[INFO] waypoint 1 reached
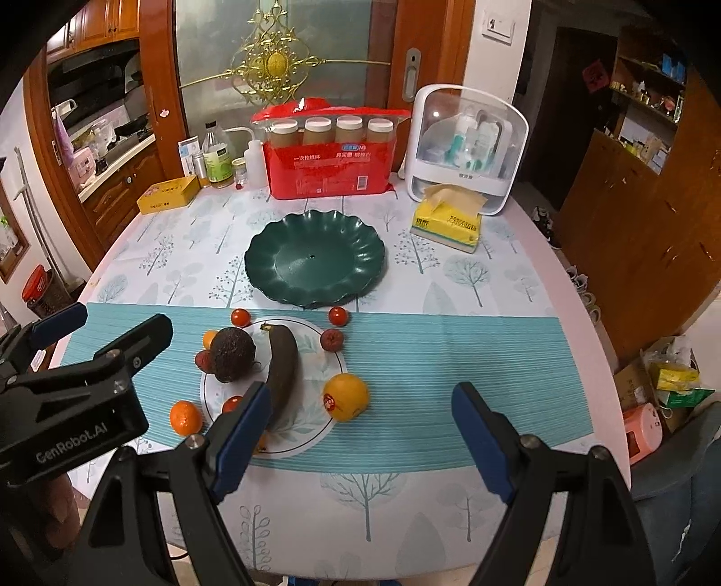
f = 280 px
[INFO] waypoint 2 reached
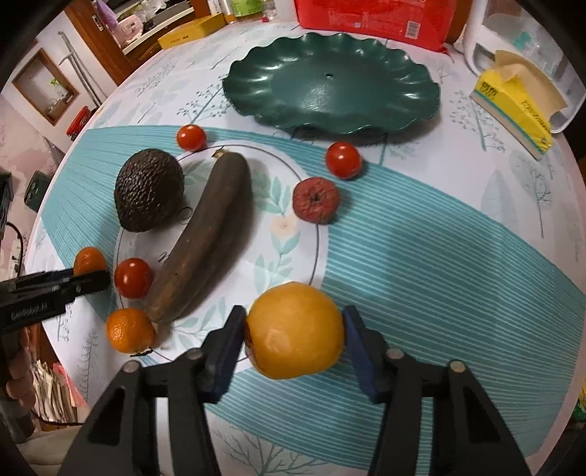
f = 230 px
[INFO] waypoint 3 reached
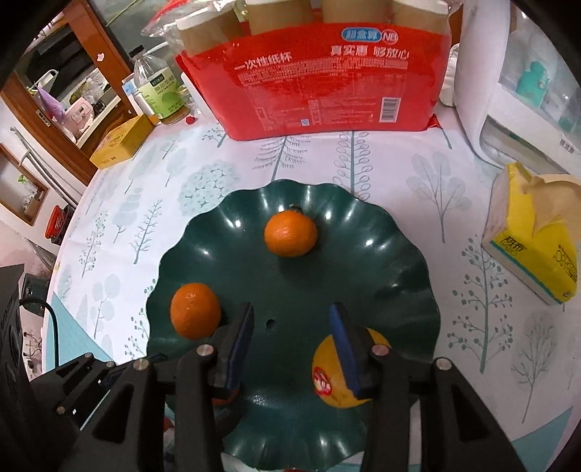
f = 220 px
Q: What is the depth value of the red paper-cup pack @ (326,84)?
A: I'd estimate 172 mm.
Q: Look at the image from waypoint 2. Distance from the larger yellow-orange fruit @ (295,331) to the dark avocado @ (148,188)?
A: It comes to 135 mm.
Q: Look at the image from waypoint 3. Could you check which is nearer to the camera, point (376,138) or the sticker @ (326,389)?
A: The sticker @ (326,389) is closest.
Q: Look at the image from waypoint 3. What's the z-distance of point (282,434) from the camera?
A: Maybe 126 mm.
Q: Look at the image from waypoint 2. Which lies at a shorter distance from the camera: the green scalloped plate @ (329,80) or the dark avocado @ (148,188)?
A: It's the dark avocado.
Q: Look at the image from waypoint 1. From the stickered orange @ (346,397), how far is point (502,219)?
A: I get 595 mm.
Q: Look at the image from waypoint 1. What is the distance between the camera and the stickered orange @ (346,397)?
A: The camera is 286 mm from the stickered orange @ (346,397).
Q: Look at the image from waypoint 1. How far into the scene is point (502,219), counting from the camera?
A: 612 mm or so.
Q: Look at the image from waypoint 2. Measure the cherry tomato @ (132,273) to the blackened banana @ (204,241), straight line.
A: Somewhere around 72 mm.
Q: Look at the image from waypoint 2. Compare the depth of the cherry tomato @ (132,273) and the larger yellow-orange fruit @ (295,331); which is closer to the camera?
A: It looks like the larger yellow-orange fruit is nearer.
